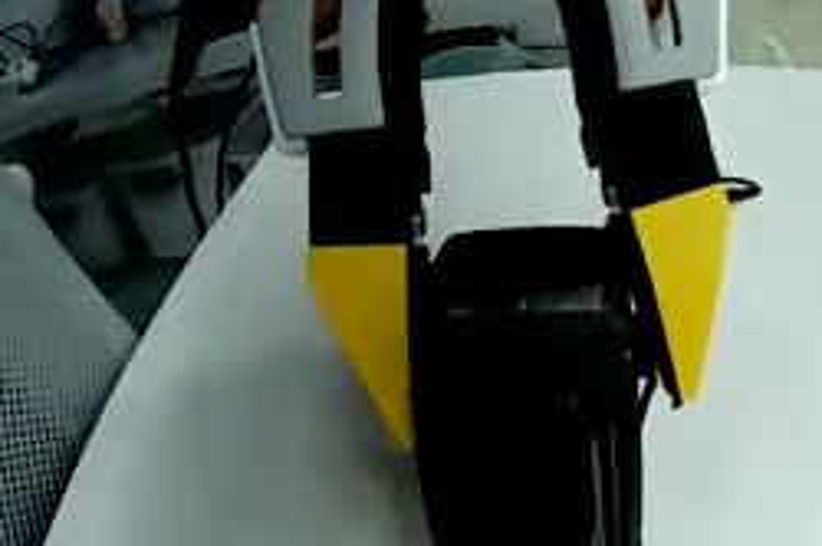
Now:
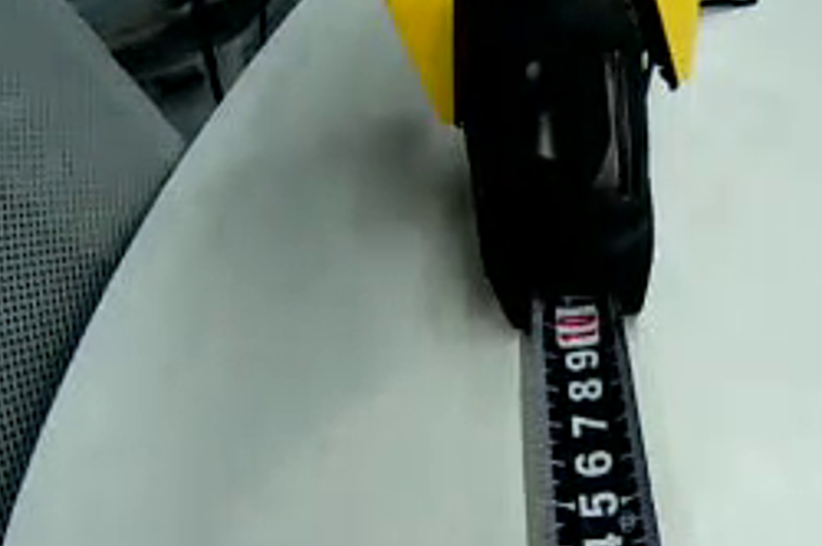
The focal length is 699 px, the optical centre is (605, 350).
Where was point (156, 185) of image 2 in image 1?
[106, 375]
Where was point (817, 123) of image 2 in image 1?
[821, 354]
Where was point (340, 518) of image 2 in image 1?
out of view
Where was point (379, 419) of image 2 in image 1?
out of view
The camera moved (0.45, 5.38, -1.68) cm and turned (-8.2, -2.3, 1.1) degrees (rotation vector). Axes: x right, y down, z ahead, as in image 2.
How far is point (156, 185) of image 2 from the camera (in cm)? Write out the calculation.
In image 1: (106, 375)
Lens distortion: too large to triangulate
Estimated depth ≈ 26.0 cm
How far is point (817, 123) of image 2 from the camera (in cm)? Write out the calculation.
In image 1: (821, 354)
Lens distortion: too large to triangulate
Estimated depth ≈ 25.2 cm
